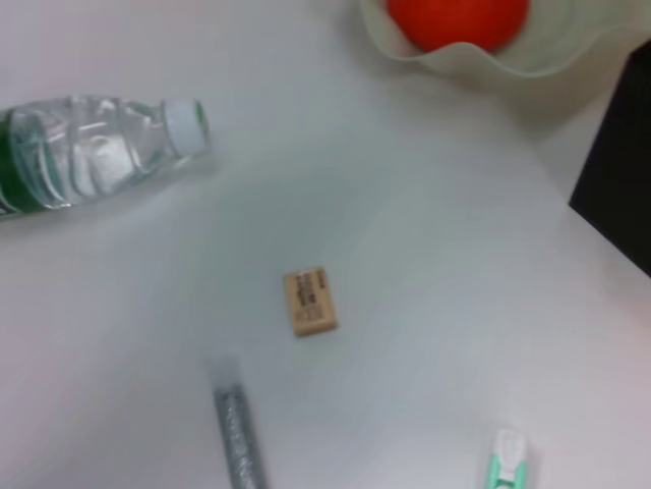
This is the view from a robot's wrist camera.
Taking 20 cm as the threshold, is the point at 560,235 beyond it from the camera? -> Yes
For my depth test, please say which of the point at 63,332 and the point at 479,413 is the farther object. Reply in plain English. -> The point at 63,332 sits farther back.
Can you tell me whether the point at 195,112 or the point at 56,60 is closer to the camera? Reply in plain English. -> The point at 195,112 is closer.
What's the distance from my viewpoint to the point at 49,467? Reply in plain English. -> It's about 30.1 cm away.
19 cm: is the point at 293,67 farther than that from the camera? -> Yes
